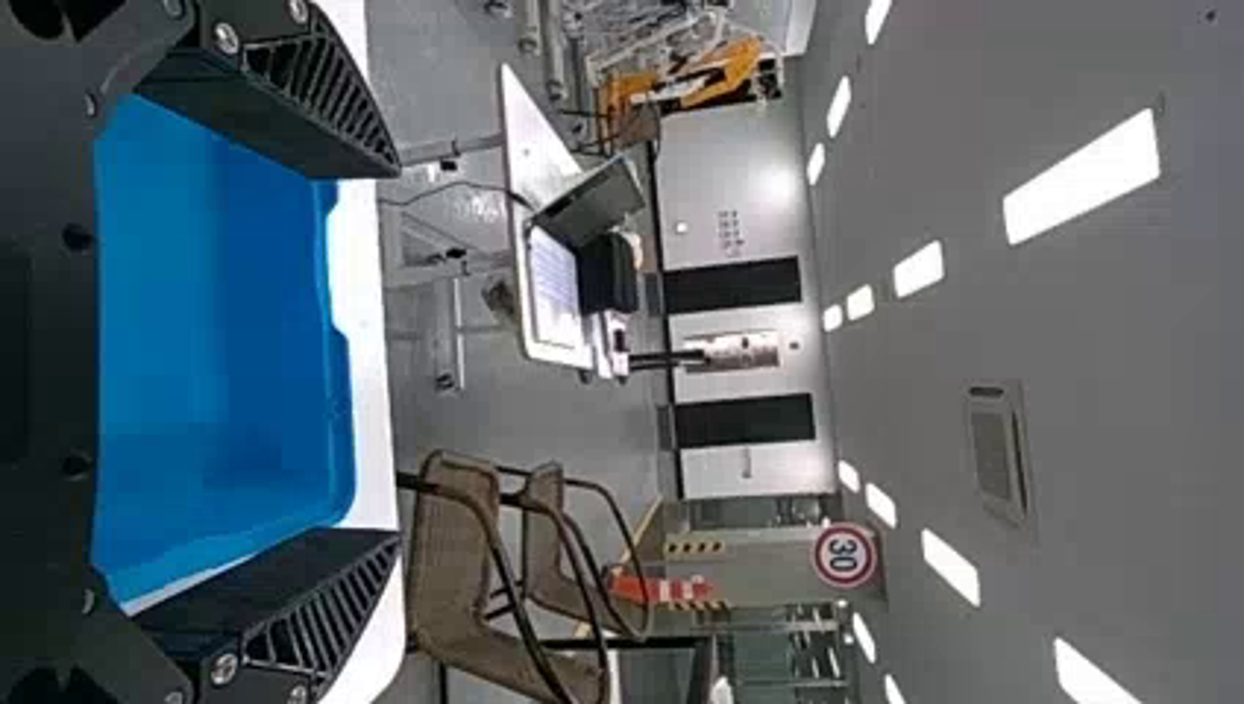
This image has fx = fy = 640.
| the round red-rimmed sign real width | 0.46 m |
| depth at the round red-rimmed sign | 4.74 m |
